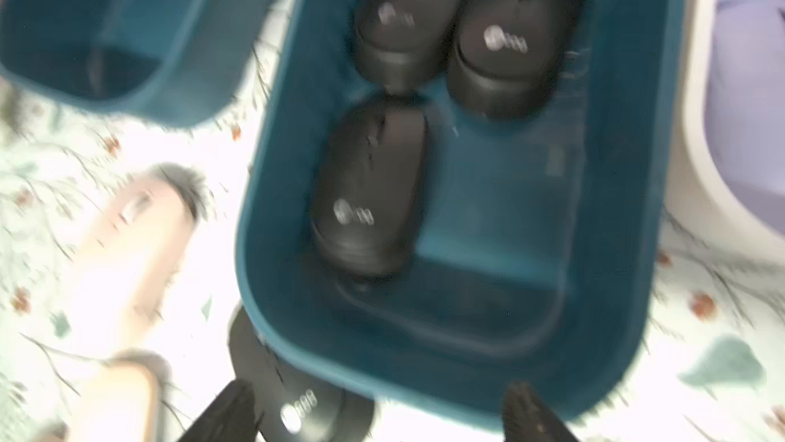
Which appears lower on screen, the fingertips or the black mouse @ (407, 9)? the fingertips
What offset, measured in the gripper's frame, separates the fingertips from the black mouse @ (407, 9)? 15 millimetres to the right, then 75 millimetres up, then 182 millimetres forward
